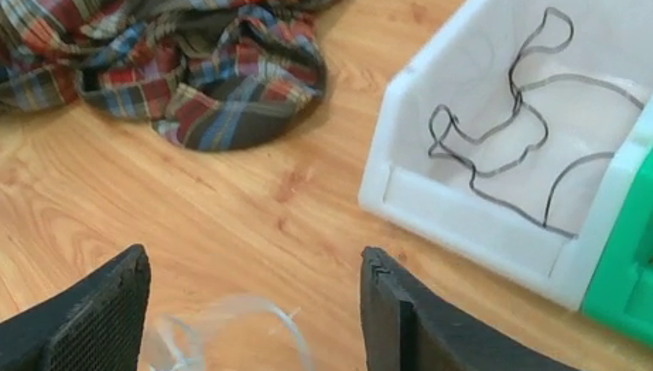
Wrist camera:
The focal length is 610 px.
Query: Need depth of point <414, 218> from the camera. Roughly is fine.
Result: About 31 centimeters.
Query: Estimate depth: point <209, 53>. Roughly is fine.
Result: About 45 centimeters.
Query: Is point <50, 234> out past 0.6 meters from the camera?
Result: Nope.
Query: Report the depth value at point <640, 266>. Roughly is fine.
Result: About 26 centimeters.
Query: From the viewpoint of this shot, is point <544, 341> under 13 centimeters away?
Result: Nope.
